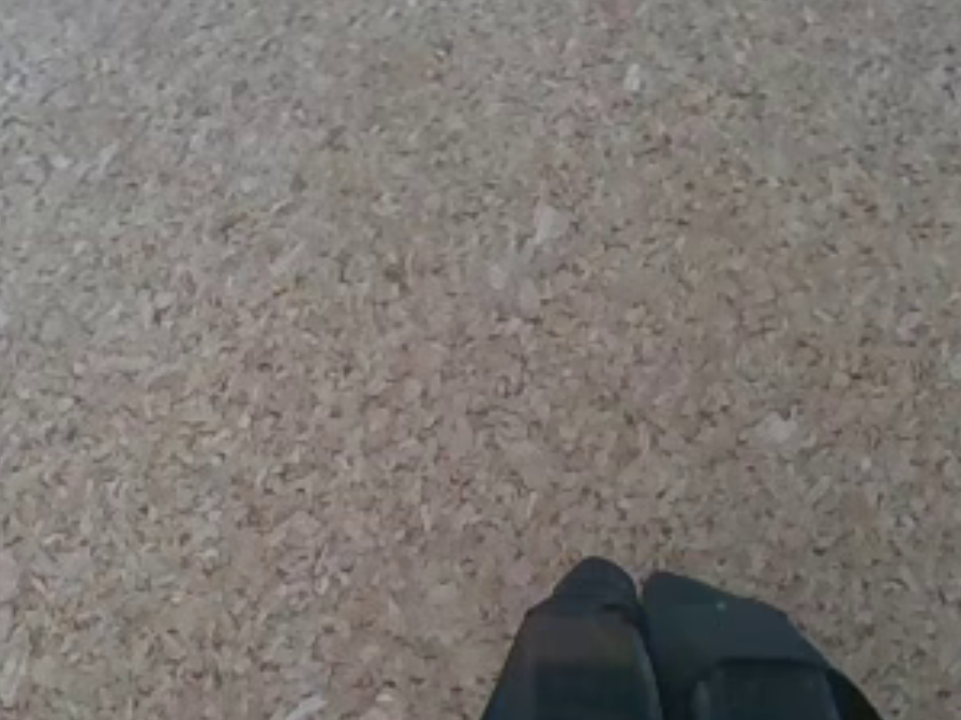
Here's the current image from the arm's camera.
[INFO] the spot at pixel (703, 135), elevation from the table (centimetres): 0.0
